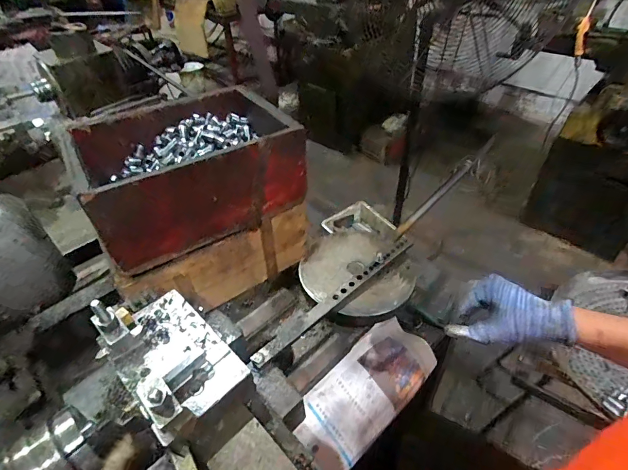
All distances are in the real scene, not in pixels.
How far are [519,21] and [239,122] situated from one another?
1186 millimetres

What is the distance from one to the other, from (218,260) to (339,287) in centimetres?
23.7

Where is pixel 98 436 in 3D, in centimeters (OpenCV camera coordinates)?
(-20.7, 19.4, 35.8)

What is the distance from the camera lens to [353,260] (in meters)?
0.633

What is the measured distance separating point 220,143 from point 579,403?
0.798 m

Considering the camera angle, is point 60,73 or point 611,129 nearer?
point 60,73

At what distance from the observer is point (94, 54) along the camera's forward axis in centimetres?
105.5

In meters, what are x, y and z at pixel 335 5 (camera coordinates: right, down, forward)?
(0.122, -1.292, 2.098)

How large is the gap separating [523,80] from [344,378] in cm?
257.8

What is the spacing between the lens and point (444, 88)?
222.0cm

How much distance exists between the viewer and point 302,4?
2221 millimetres

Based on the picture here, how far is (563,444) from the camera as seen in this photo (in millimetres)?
1139

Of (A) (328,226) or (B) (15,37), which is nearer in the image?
(A) (328,226)

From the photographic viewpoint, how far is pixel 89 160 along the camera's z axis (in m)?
0.673

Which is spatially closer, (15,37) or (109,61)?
(109,61)

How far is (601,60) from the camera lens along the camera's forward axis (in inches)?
63.83

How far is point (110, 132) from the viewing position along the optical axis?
679mm

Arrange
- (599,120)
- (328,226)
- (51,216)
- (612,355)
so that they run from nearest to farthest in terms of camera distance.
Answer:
(612,355) → (328,226) → (51,216) → (599,120)

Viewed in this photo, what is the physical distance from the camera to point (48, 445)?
334 mm

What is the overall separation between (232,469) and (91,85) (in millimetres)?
1113

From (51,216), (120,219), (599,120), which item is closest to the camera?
(120,219)

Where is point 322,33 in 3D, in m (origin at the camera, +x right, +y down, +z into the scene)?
(0.056, -1.256, 2.324)

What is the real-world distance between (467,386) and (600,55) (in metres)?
1.480
